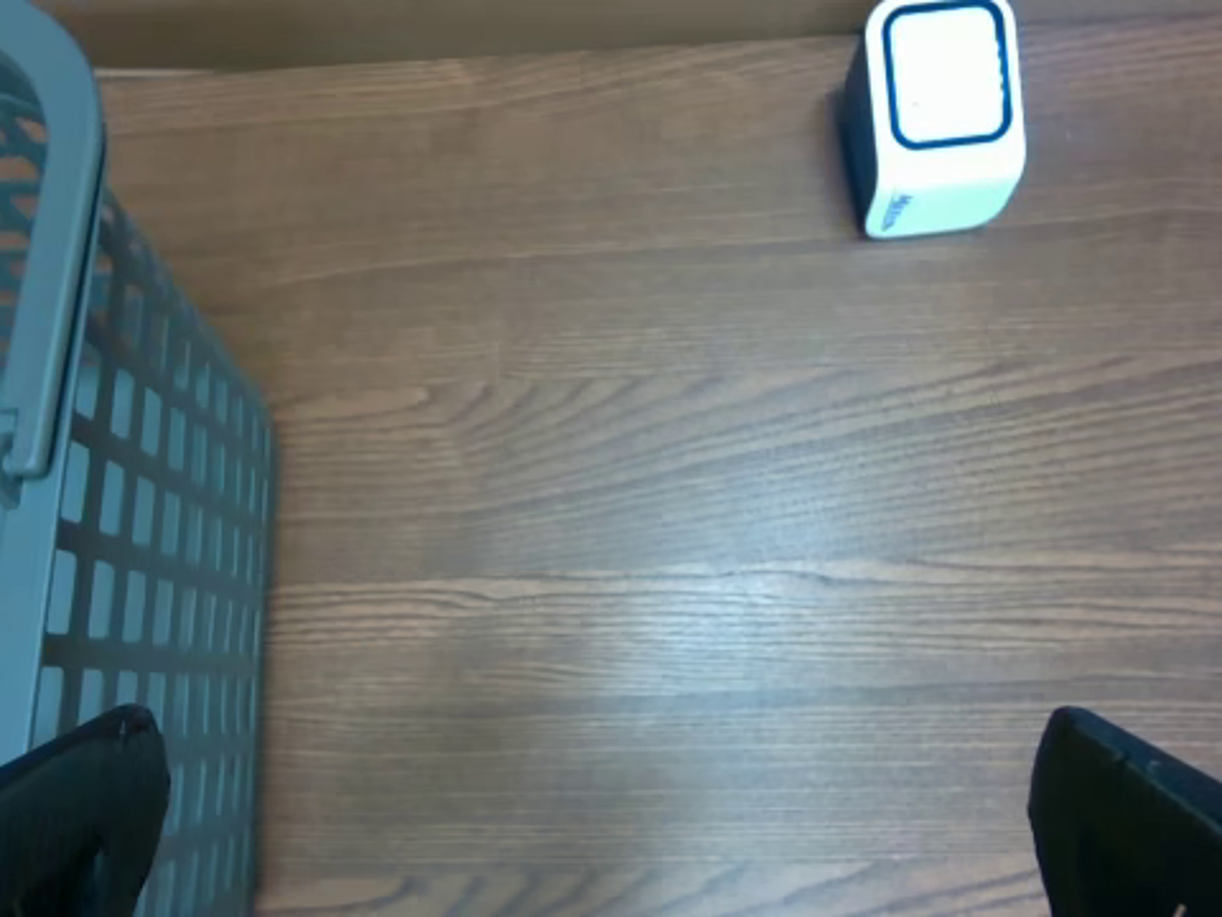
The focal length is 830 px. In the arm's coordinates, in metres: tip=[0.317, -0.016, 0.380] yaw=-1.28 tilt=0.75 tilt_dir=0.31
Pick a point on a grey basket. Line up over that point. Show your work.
Grey basket: at (24, 454)
Going straight down, the gripper lands at: (593, 719)
Offset right in the image ≈ -0.157 m
Offset up in the image ≈ 0.070 m
Image right, in the arm's axes = (cos(yaw), sin(yaw)) = (cos(-1.28), sin(-1.28)) = (0.287, -0.958)
Image up, in the arm's axes = (-sin(yaw), cos(yaw)) = (0.958, 0.287)
Move = offset right × image right + offset up × image up = -0.157 × (0.287, -0.958) + 0.070 × (0.958, 0.287) = (0.022, 0.170) m
New position = tip + move = (0.317, -0.016) + (0.022, 0.170) = (0.339, 0.154) m
Distance to move = √(0.022² + 0.170²) = 0.171 m
Lined up to begin with (within 0.02 m)? 0.171 ≥ 0.02, so no
